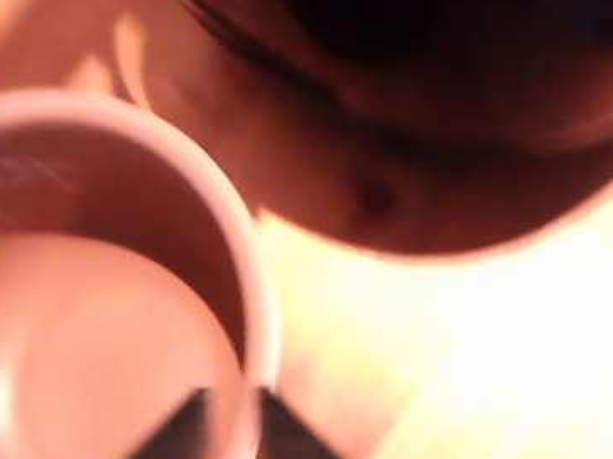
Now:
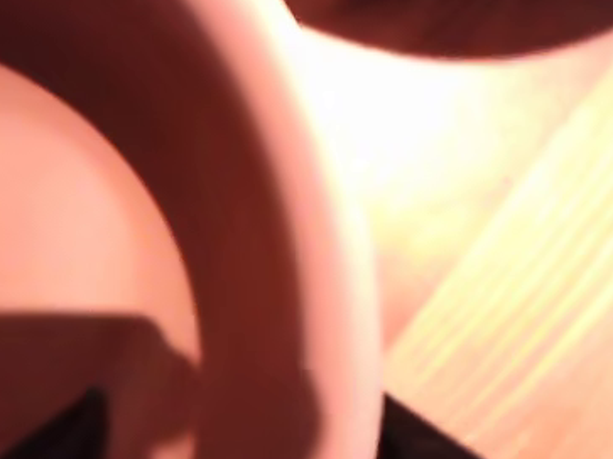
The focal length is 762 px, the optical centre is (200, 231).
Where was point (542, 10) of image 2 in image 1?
[480, 232]
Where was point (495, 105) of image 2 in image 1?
[451, 291]
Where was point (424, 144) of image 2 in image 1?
[404, 315]
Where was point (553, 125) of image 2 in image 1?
[491, 305]
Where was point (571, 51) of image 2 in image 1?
[502, 257]
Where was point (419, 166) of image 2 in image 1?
[400, 329]
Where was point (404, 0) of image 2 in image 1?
[389, 225]
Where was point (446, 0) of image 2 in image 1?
[416, 225]
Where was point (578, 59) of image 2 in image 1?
[507, 263]
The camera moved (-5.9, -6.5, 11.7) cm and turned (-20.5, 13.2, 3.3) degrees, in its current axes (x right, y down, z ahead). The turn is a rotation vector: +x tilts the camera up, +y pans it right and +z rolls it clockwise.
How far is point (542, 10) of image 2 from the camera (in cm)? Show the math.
Same point in image 1: (480, 232)
Lens distortion: small
Without the rotation = (480, 232) rotated by (20.5, -13.2, -3.3) degrees = (295, -57)
Shift in x = 295 - 542 = -247 px
Pixels from centre = 295 - 200 = 95 px
Depth = (focal length * move right - pixels from centre * move ahead) / shift = (762 * (-5.9) - 95 * 11.7) / (-247) = (-4495.8 - 1111.5) / (-247) = -5607.3 / (-247) = 22.7 cm
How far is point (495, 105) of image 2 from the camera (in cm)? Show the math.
Same point in image 1: (451, 291)
Lens distortion: small
Without the rotation = (451, 291) rotated by (20.5, -13.2, -3.3) degrees = (266, 6)
Shift in x = 266 - 495 = -229 px
Pixels from centre = 266 - 200 = 66 px
Depth = (focal length * move right - pixels from centre * move ahead) / shift = (762 * (-5.9) - 66 * 11.7) / (-229) = (-4495.8 - 772.2) / (-229) = -5268 / (-229) = 23.0 cm
